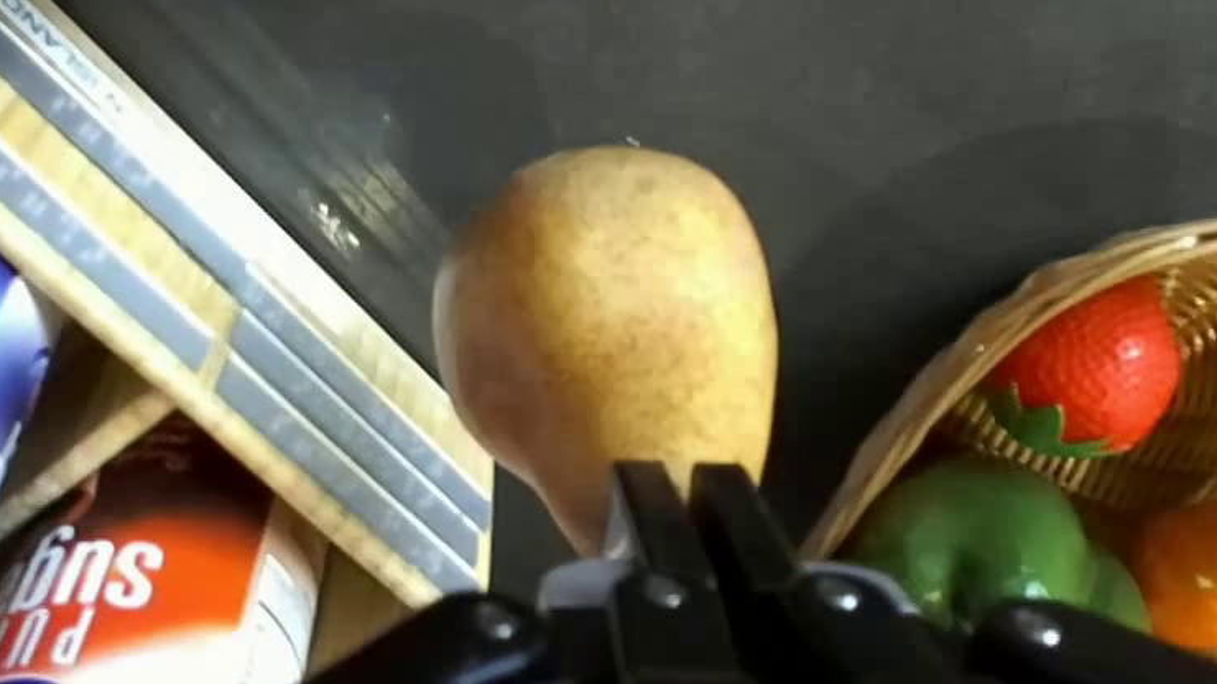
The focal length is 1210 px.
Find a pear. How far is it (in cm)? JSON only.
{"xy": [604, 308], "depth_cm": 18.5}
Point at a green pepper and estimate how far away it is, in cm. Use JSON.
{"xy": [969, 533], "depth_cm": 31.7}
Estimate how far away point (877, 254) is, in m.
0.328
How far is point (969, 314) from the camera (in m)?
0.337
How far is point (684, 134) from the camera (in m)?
0.311
